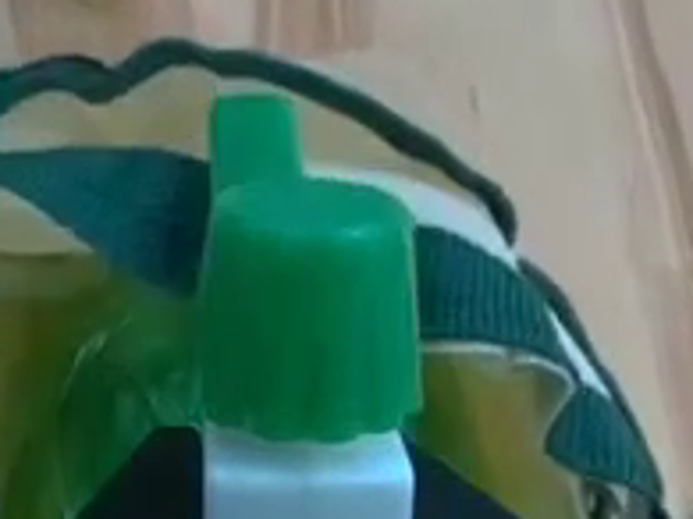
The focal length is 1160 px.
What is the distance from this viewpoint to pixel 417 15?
0.274 meters

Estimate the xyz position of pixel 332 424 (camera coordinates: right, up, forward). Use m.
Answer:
(-0.001, -0.012, 0.085)

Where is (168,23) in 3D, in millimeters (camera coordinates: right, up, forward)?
(-43, 56, 272)

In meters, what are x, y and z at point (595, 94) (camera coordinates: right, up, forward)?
(0.055, 0.037, 0.274)

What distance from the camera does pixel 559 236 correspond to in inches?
10.74

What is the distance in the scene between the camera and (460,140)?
273 mm

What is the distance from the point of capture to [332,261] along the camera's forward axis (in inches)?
3.30

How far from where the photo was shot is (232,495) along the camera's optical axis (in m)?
0.082

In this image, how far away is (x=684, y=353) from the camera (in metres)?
0.272

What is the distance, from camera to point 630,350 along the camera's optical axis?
0.272 m

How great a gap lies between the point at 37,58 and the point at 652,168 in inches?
5.69

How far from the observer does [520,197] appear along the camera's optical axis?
0.273 meters

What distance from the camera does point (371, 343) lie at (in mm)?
85
